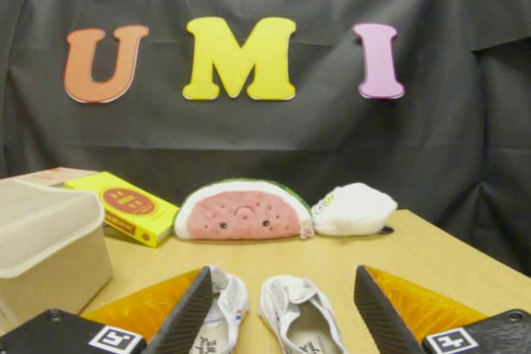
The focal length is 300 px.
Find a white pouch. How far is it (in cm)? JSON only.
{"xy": [354, 210], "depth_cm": 60.9}
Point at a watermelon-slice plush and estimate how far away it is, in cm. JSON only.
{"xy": [243, 213], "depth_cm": 58.0}
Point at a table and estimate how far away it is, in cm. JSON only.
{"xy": [488, 279], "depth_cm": 36.5}
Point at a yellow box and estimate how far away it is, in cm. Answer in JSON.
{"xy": [126, 206], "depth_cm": 55.3}
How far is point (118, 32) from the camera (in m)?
0.851
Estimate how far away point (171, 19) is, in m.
0.877
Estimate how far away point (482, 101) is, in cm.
93.5
